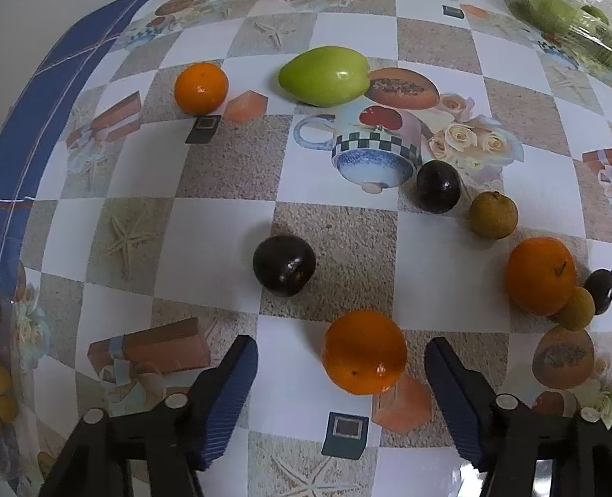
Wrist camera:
> Tell me if the spot at pixel (184, 333) is nearer to the camera than 60 millimetres. Answer yes or no.
No
> Q: distance between the spot at pixel (332, 361) and the spot at pixel (184, 333)? Answer in a sentence.
The vector from the spot at pixel (332, 361) to the spot at pixel (184, 333) has a length of 87 millimetres.
> Can you see whether the spot at pixel (323, 279) or the spot at pixel (557, 431) is farther from the camera? Answer in a sentence.
Between the spot at pixel (323, 279) and the spot at pixel (557, 431), the object deeper in the scene is the spot at pixel (323, 279).
> From this vantage point, how far off is the spot at pixel (418, 224)? Answer in a sentence.
In this image, the depth of the spot at pixel (418, 224) is roughly 157 millimetres.
> The spot at pixel (346, 415) is how far from the camera? Answer in a sentence.
In camera coordinates, the spot at pixel (346, 415) has a depth of 135 millimetres.
